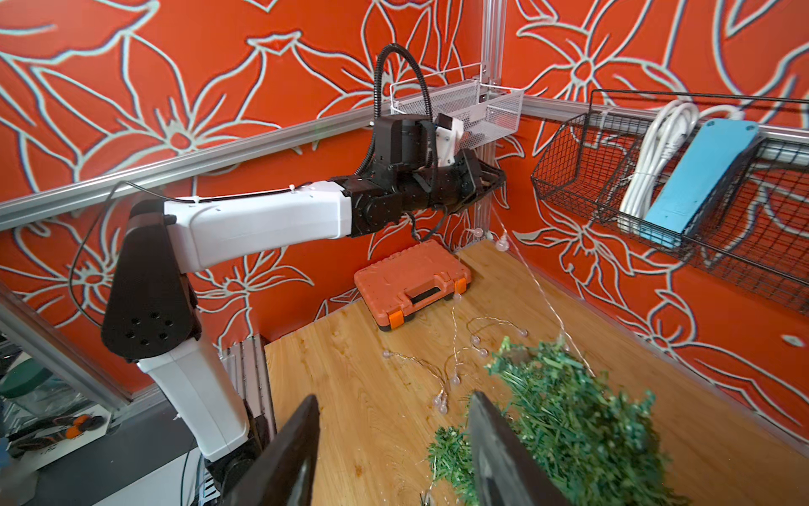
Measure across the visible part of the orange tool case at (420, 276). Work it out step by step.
True span ≈ 26.9 cm
Opposite edges: (367, 304), (456, 258)
Span in pixels = √((456 − 367)² + (304 − 258)²) = 100 px
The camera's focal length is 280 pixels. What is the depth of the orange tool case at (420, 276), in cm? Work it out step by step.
Depth = focal length × true span / span in pixels = 280 × 26.9 / 100 = 75.3 cm
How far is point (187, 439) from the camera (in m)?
0.549
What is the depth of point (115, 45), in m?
0.405
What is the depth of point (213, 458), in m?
0.358
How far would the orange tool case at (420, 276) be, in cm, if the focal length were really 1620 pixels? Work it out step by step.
Depth = focal length × true span / span in pixels = 1620 × 26.9 / 100 = 435.8 cm
